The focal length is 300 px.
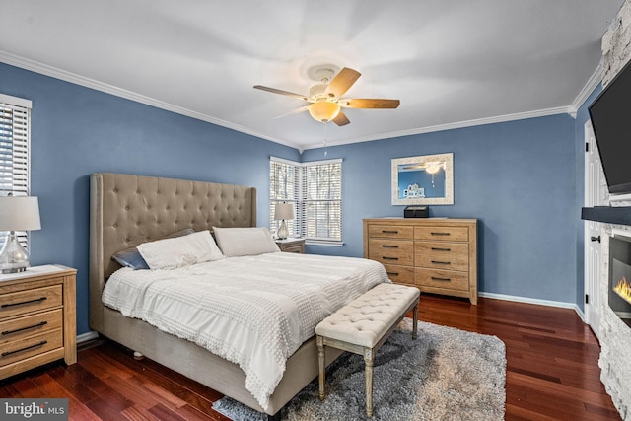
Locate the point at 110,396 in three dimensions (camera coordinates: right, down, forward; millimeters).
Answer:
(-1354, 1234, 2006)

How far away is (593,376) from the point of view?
7.27ft

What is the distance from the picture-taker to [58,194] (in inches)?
107

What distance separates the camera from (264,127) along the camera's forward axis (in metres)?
4.54

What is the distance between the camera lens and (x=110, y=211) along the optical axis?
2.92 meters

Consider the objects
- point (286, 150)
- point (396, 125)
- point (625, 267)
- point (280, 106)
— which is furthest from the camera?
point (286, 150)

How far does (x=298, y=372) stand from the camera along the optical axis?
183 cm

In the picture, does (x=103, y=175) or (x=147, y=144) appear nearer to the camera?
(x=103, y=175)

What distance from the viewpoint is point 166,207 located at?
343 centimetres

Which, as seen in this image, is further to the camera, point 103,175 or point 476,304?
point 476,304

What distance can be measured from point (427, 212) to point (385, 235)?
0.72 meters

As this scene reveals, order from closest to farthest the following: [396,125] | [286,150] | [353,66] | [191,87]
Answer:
1. [353,66]
2. [191,87]
3. [396,125]
4. [286,150]

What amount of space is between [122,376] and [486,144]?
4821 millimetres

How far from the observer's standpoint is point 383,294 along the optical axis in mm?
2566

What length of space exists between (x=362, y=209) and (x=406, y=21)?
3535mm

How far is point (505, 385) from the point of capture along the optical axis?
2.11 metres

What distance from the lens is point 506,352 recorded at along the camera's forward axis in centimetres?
258

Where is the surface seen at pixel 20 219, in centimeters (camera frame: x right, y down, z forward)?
(-214, 6, 220)

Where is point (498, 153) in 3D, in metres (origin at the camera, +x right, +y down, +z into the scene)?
(2.51, -0.79, 4.16)

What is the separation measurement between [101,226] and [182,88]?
1563 millimetres

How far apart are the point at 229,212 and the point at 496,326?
3.47 meters

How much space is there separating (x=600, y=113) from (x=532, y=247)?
2567 millimetres

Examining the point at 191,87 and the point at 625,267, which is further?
the point at 191,87
